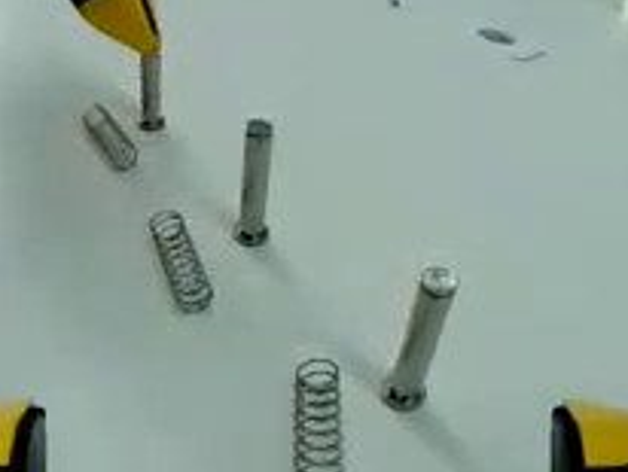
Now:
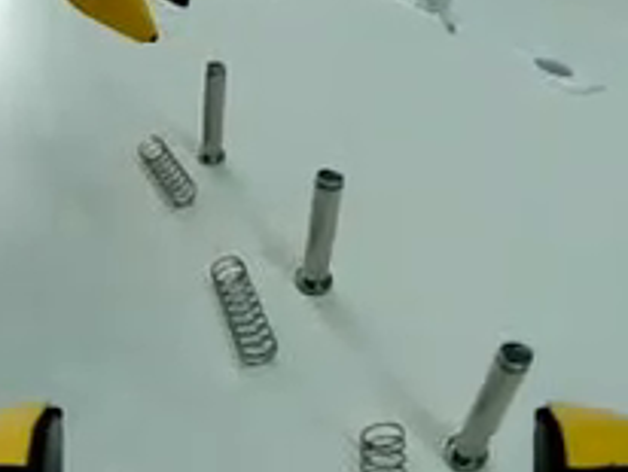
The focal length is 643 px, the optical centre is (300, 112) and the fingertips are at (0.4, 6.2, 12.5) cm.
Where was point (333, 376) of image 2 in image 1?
[269, 320]
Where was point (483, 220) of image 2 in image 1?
[421, 176]
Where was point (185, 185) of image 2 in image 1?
[127, 149]
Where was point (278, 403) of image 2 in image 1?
[216, 348]
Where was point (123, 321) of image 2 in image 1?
[66, 276]
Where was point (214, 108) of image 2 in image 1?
[152, 76]
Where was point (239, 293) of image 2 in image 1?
[177, 246]
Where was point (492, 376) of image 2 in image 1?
[418, 306]
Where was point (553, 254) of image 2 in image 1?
[492, 205]
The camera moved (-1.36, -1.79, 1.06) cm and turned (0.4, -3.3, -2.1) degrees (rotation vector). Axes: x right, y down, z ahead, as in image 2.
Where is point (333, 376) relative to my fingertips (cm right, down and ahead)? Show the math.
In image 1: (269, 320)
Lens distortion: too large to triangulate
Depth ≈ 23.6 cm
Right of the camera ≈ 1.3 cm
Down from the camera ≈ 10.3 cm
Offset = (right, down, depth) − fingertips = (1.3, 10.3, 23.6) − (0.4, 6.2, 12.5) = (0.9, 4.1, 11.1) cm
Between the fingers? no
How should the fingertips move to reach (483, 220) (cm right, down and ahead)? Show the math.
In image 1: (421, 176)
Lens distortion: too large to triangulate
Depth ≈ 34.5 cm
Right of the camera ≈ 10.2 cm
Down from the camera ≈ 6.0 cm
Offset = (right, down, depth) − fingertips = (10.2, 6.0, 34.5) − (0.4, 6.2, 12.5) = (9.8, -0.2, 22.0) cm
Between the fingers? no
